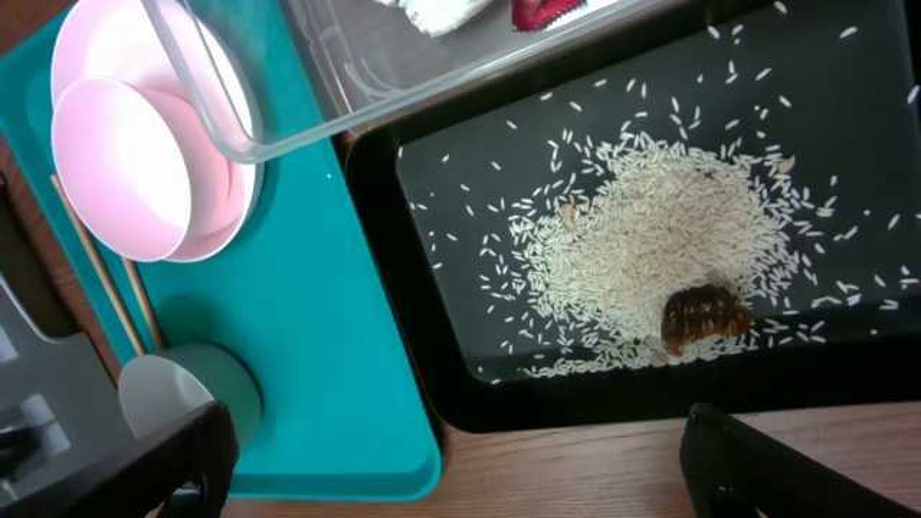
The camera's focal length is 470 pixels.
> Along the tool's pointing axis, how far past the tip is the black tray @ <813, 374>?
Around 112 millimeters forward.
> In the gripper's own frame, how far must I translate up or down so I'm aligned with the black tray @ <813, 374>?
Move the gripper 76 millimeters down.
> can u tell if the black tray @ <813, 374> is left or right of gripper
Right, as far as I can tell.
